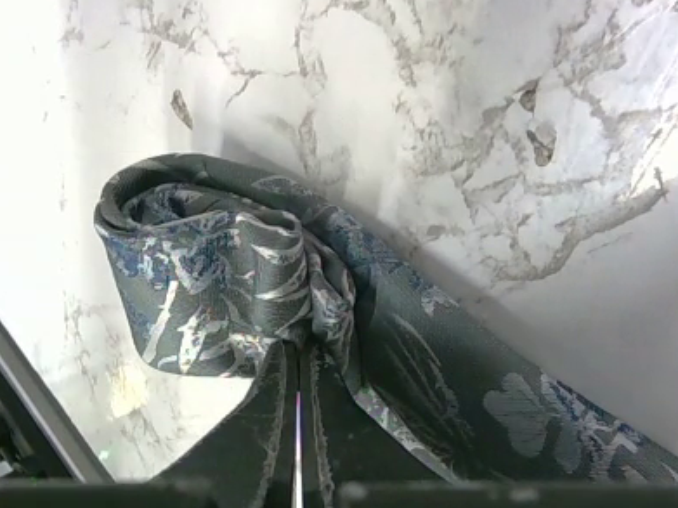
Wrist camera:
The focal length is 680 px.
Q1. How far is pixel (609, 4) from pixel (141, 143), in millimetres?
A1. Going straight from pixel (609, 4) to pixel (141, 143) covers 142 millimetres.

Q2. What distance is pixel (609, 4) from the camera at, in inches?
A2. The distance from the camera to pixel (609, 4) is 3.7 inches.

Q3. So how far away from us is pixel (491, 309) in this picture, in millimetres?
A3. From the viewpoint of this photo, pixel (491, 309) is 124 millimetres away.

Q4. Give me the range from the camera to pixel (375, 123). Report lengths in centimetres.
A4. In this image, the depth of pixel (375, 123) is roughly 13.0 centimetres.

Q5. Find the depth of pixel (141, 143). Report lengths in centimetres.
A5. The camera sees pixel (141, 143) at a depth of 19.8 centimetres.

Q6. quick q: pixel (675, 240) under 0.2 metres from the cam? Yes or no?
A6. yes

